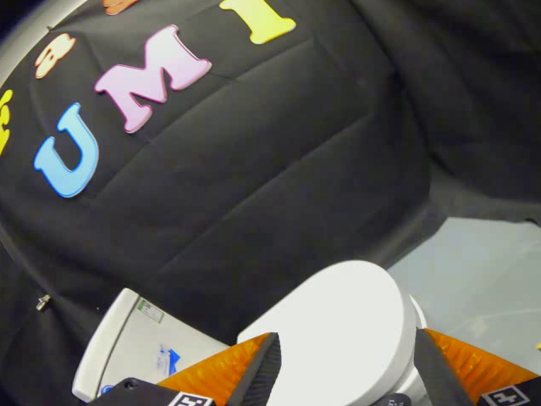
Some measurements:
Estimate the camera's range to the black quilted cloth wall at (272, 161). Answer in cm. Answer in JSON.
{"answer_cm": 89.3}

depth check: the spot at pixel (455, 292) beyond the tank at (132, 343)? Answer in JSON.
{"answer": true}

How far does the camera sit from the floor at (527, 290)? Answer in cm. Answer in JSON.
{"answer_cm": 43.9}

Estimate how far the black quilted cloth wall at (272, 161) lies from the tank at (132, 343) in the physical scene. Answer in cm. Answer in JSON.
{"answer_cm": 71.1}

